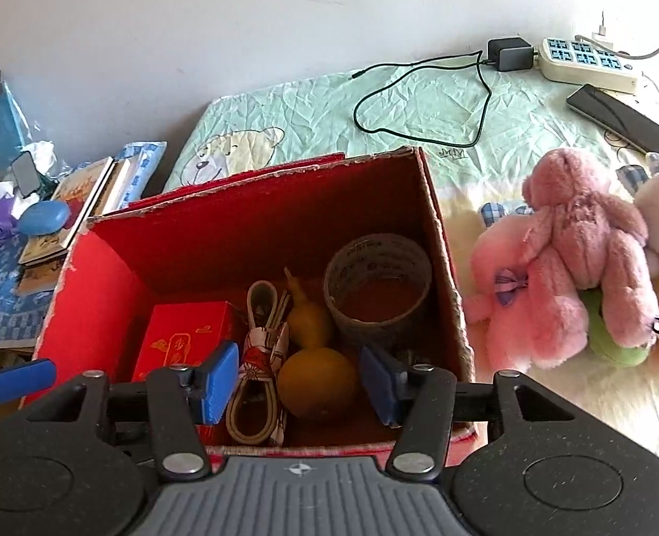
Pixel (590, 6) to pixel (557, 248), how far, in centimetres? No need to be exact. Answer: Estimated: 46 centimetres.
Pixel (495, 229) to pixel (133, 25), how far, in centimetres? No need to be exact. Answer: Estimated: 57 centimetres.
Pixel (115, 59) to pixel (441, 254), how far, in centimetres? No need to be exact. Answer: Estimated: 61 centimetres.
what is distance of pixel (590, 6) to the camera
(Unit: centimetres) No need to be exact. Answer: 36 centimetres, roughly.
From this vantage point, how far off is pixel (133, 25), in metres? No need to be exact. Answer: About 0.46 metres.
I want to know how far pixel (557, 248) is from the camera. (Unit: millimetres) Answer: Estimated at 202 millimetres.
